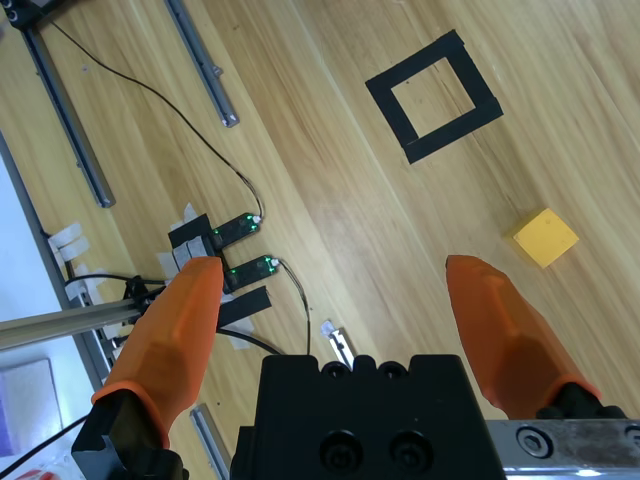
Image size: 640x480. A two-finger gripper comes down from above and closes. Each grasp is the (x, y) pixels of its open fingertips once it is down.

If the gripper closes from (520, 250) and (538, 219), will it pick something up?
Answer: No

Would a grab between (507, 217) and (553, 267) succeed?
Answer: Yes

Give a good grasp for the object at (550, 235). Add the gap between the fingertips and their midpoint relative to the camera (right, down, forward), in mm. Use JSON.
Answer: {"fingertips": [[508, 260], [560, 215]], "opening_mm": 63, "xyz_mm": [205, -10, 372]}

